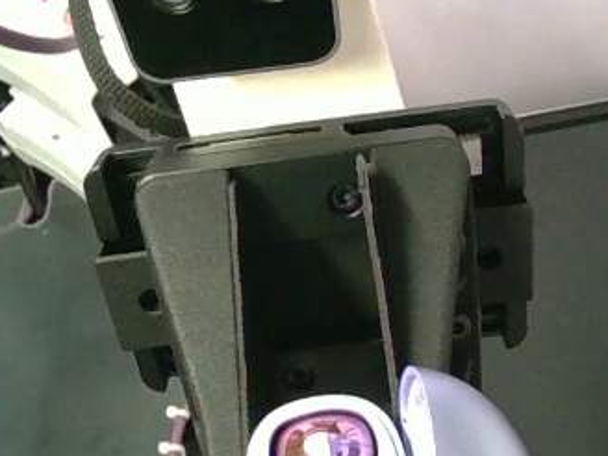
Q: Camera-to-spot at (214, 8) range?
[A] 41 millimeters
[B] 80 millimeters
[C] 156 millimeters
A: C
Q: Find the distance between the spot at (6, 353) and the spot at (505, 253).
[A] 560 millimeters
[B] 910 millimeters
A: A
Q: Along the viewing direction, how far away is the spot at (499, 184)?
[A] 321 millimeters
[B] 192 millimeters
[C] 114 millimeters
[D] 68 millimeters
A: B
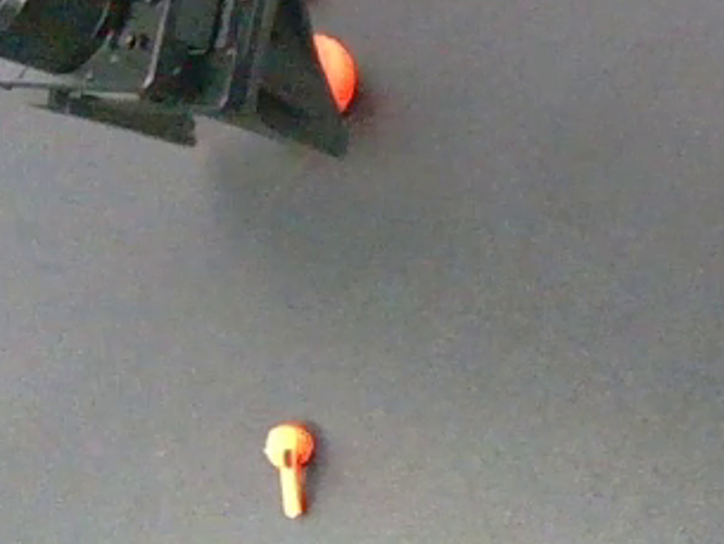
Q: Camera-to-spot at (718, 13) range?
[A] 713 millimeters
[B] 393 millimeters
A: B
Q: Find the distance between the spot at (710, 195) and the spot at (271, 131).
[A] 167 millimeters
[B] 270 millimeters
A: A
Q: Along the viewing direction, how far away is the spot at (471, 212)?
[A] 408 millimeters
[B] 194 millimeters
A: A
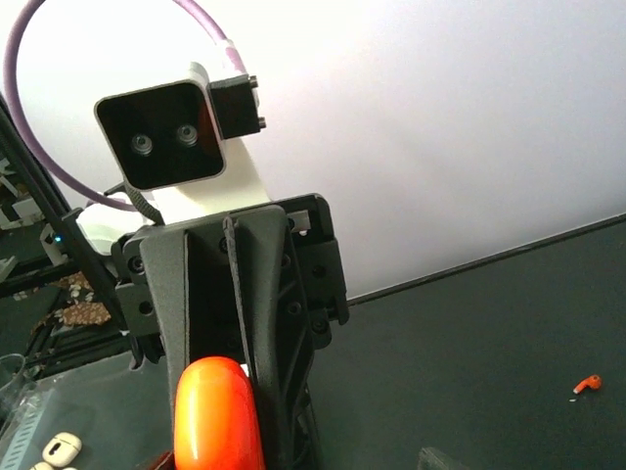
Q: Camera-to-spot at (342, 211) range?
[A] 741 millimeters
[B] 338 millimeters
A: A
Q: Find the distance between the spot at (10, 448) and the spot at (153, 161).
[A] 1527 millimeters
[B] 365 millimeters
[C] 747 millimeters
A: C
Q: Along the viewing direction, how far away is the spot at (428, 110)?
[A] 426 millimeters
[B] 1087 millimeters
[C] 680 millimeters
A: C
